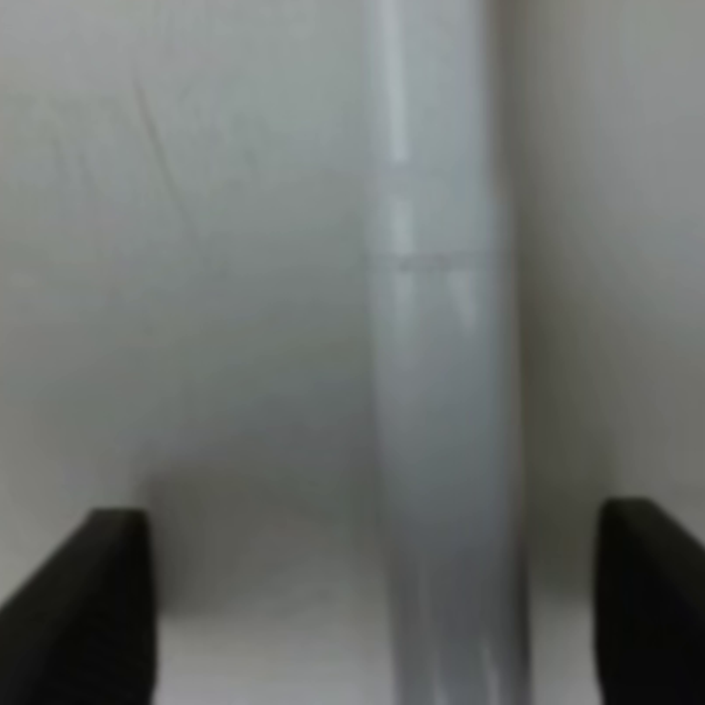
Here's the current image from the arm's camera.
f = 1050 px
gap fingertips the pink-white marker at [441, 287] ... 3.2 centimetres
